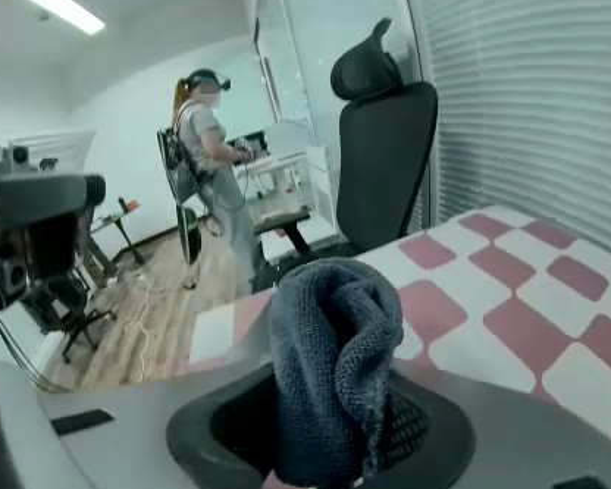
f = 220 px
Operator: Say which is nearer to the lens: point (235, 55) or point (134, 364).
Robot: Point (134, 364).
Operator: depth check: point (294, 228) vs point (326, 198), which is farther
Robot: Point (326, 198).
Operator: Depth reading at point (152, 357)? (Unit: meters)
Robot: 1.26 meters.
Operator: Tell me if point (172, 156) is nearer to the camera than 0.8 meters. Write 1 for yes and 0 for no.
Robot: 0
